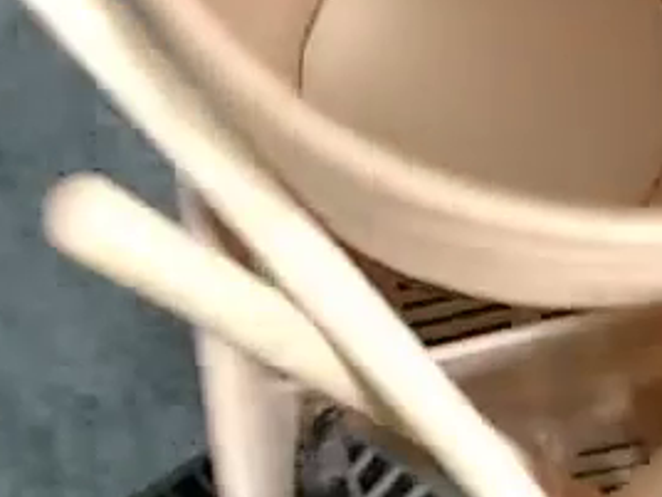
[request] From where this photo was taken, how far away is the spot at pixel column 137, row 406? Use centimeters.
[reply] 22.2 cm
[request] Depth estimate for the spot at pixel column 55, row 275, please. Use centimeters.
[reply] 22.7 cm
[request] What distance is the spot at pixel column 38, row 433 from the camera at? Use centimeters.
[reply] 22.4 cm
[request] What's the z-distance of the spot at pixel column 95, row 446 from the camera? Use centimeters.
[reply] 22.3 cm
[request] Please report the distance between the lens and the spot at pixel column 92, row 142. Use centimeters.
[reply] 22.9 cm
[request] what depth is the spot at pixel column 35, row 270 at
Use centimeters.
[reply] 22.8 cm
[request] How far into the scene is the spot at pixel column 50, row 386, counting from the camera? Use centimeters.
[reply] 22.5 cm
